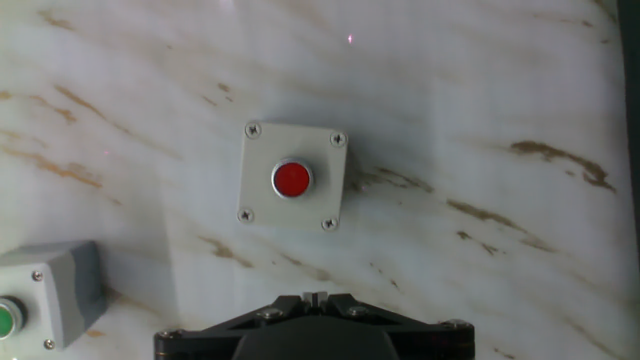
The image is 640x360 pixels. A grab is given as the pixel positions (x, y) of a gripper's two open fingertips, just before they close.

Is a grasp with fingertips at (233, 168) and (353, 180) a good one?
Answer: Yes

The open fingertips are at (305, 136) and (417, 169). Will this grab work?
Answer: No

